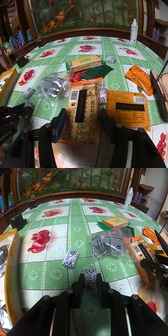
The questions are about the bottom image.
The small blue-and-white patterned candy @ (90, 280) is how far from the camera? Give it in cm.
11.0 cm
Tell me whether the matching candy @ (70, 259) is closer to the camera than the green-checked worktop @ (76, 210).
Yes
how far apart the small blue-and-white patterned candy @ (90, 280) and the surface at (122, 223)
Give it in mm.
195 mm
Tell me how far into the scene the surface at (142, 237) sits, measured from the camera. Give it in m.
0.220 m
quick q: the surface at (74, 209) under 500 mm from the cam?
Yes
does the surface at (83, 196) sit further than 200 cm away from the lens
No
